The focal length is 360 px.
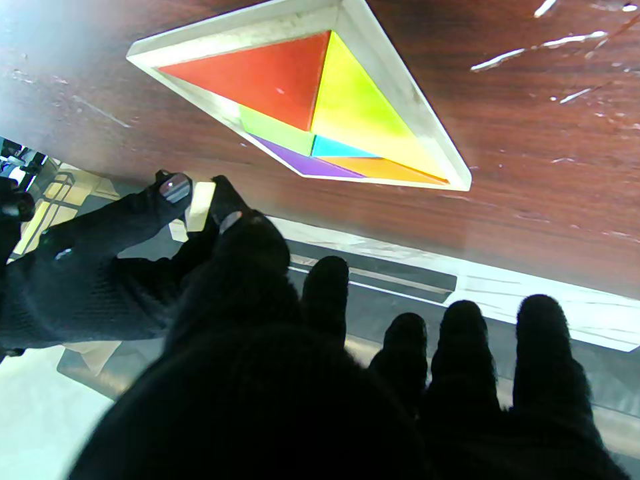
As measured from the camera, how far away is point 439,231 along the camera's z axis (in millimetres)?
383

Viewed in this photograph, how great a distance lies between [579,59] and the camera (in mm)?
120

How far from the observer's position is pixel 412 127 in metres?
0.184

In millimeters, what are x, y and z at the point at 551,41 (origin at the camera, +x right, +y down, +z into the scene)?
(82, -70, 118)

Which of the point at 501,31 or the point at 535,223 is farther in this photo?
the point at 535,223

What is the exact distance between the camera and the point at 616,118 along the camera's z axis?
0.463 feet

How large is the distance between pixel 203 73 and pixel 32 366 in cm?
81.0

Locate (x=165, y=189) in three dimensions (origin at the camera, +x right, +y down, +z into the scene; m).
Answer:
(-0.085, -0.029, 0.214)

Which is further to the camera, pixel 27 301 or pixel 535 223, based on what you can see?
pixel 535 223

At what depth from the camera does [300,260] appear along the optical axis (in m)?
0.665

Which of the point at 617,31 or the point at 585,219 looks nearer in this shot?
the point at 617,31

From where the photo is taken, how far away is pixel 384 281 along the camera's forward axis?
0.600 m

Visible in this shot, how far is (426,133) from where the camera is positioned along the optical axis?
18.8cm

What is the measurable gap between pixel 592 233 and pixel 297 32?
25.9 cm

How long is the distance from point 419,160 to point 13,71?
34.6 centimetres

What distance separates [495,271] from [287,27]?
0.433 metres

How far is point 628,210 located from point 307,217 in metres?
0.385

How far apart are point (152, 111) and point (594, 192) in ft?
1.089

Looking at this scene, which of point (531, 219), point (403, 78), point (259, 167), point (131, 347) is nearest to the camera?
point (403, 78)

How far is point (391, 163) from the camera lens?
0.235 meters

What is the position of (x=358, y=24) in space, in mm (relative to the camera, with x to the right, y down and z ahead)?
(15, -81, 134)

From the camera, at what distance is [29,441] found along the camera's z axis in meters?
0.721

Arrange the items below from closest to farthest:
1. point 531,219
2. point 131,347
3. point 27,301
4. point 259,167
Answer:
point 27,301, point 531,219, point 259,167, point 131,347
